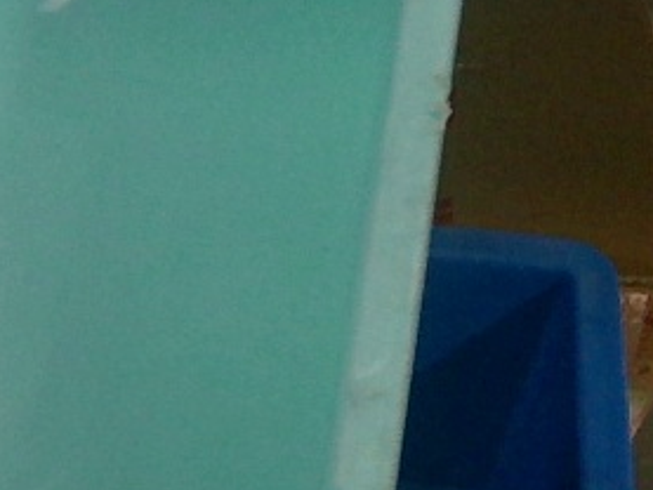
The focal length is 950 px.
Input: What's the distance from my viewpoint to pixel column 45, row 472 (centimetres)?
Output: I'd estimate 15.8 cm.
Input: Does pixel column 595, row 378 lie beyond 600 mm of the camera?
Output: No
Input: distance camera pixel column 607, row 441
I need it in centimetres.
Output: Roughly 33.0 cm.
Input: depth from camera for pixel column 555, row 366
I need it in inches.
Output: 15.0 in from the camera.
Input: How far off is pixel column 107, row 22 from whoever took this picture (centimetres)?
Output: It's 18.1 cm away.
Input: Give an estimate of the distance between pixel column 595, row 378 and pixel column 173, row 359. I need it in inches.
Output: Straight line: 8.8 in.
